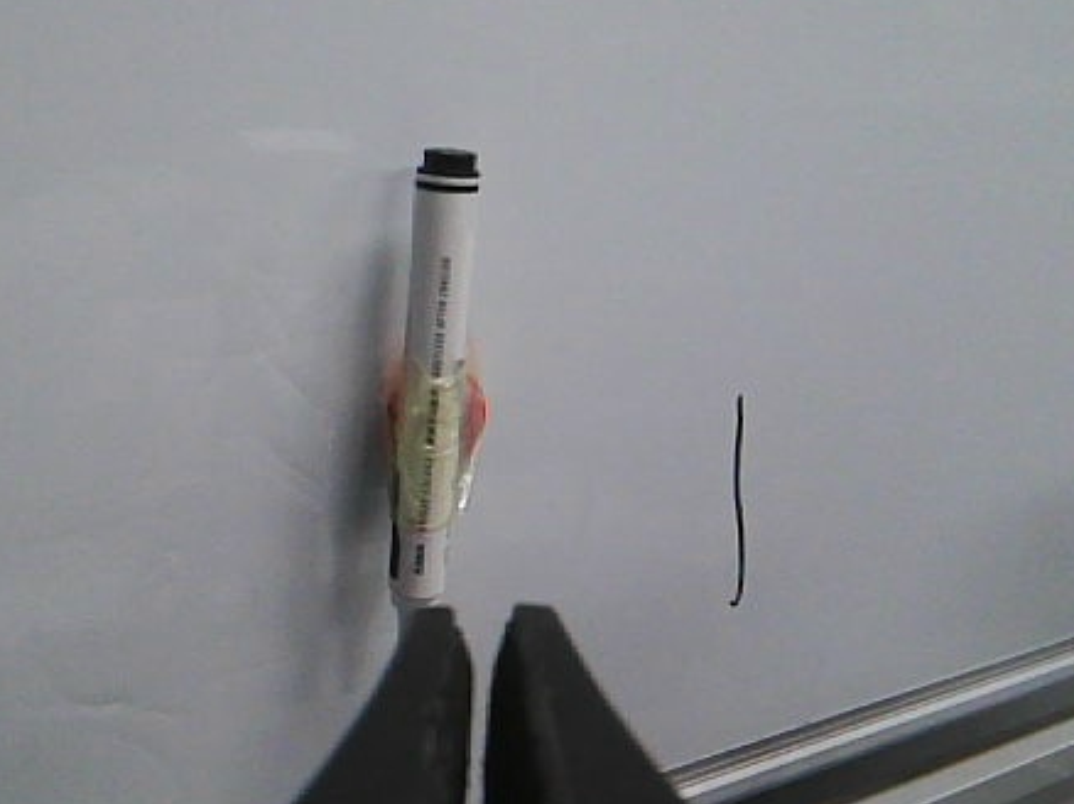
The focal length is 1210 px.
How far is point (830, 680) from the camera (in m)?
0.440
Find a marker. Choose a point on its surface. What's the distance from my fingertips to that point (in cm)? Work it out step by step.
Where the fingertips would meet: at (483, 692), depth ≈ 11.6 cm
Marker: at (432, 390), depth ≈ 28.9 cm
Ahead = object depth − fingertip depth = 28.9 − 11.6 = 17.3 cm
Right of the fingertips ≈ -1.3 cm
Down from the fingertips ≈ -2.3 cm
Straight-line distance = √(ahead² + right² + down²) = √(17.3² + (-1.3)² + (-2.3)²) = 17.5 cm
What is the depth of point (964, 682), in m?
0.487
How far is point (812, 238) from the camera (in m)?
0.368
